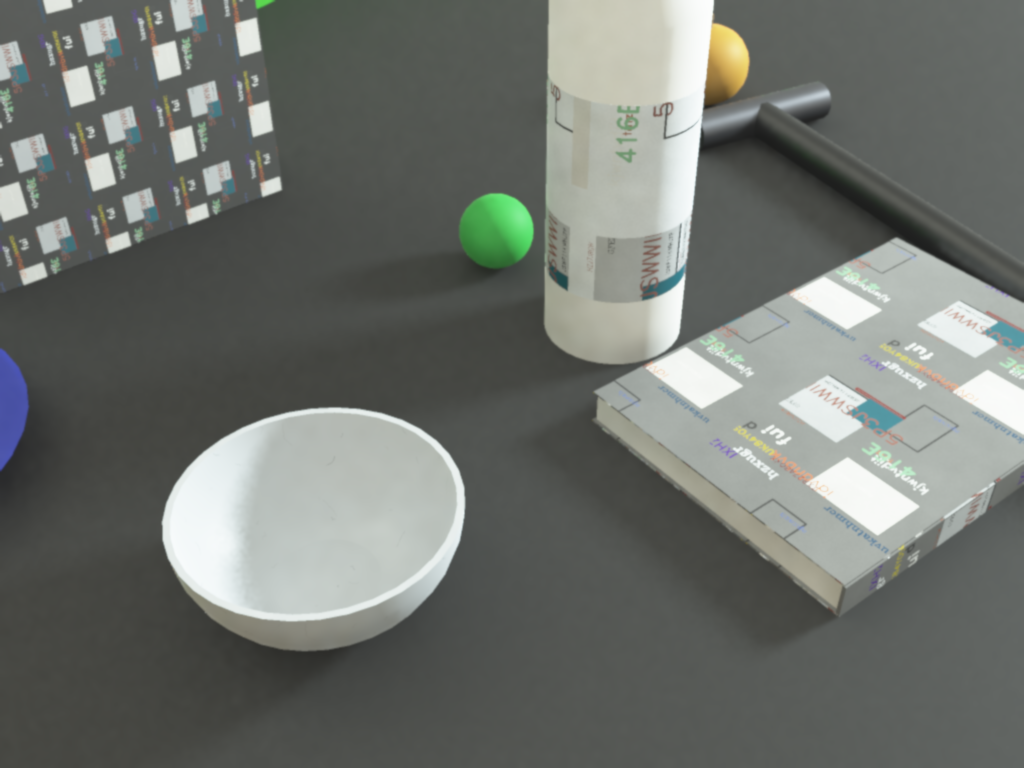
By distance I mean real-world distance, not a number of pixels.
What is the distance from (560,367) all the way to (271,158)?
0.265 m

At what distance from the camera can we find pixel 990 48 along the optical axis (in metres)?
0.955

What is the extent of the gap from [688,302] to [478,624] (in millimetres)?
263

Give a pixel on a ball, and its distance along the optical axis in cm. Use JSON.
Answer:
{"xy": [496, 231], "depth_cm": 67.5}

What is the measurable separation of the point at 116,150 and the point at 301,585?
0.323 meters

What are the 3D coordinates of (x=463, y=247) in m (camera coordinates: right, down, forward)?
(-0.029, -0.081, 0.694)

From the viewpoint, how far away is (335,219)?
751 mm

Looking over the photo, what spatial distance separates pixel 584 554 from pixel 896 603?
0.443ft

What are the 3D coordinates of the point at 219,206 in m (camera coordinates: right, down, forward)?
(-0.188, -0.114, 0.754)

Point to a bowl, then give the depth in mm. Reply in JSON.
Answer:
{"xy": [315, 527], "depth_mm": 530}

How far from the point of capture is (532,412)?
60.0cm

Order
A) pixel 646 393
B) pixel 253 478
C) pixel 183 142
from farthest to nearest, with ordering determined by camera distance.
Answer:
pixel 183 142
pixel 646 393
pixel 253 478

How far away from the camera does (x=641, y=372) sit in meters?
0.594

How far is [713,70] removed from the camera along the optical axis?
838 mm

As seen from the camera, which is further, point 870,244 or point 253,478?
point 870,244

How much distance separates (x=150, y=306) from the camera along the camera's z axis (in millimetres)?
676

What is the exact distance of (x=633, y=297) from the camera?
60.5cm

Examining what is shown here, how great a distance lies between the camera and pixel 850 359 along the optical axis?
1.975ft

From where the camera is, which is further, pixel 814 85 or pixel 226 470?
pixel 814 85
